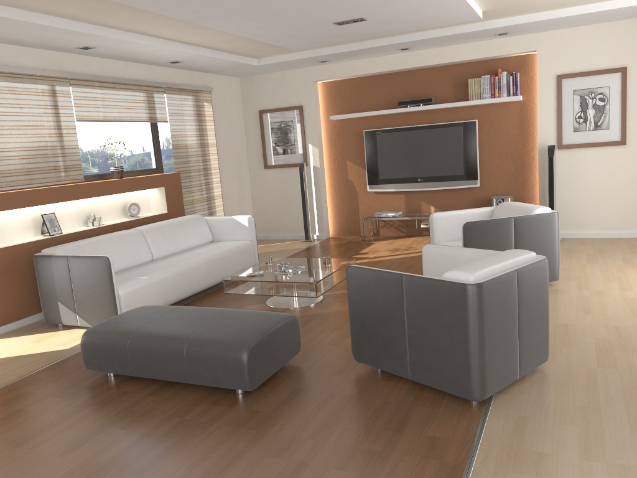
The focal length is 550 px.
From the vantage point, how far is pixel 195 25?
17.1ft

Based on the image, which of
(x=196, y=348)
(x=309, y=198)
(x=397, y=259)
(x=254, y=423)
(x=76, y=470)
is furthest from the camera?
(x=309, y=198)

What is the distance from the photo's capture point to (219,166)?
796cm

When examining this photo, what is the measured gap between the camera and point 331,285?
4.72m

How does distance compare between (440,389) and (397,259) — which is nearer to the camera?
(440,389)

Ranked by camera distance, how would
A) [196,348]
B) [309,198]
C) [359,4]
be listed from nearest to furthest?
[196,348]
[359,4]
[309,198]

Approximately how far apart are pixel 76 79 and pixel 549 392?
5.20 metres

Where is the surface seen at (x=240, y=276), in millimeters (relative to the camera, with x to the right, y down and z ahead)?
(-695, 330, 4913)

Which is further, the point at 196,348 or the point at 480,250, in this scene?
the point at 480,250

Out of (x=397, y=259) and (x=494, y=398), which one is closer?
(x=494, y=398)

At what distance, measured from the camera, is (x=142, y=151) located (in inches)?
271

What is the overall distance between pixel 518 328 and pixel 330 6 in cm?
307

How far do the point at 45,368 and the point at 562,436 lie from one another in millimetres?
3315

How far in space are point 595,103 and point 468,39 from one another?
168 cm

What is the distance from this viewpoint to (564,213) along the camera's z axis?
271 inches

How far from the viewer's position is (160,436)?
2786 millimetres

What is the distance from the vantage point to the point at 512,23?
6019 mm

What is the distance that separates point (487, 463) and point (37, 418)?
242 cm

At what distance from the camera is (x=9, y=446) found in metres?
2.81

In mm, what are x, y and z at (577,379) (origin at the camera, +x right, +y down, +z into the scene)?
(1424, 774, 3032)

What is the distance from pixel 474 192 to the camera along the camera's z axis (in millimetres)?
7538

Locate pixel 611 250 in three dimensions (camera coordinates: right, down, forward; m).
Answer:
(3.20, 0.13, 6.04)

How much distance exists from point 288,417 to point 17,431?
1.48m
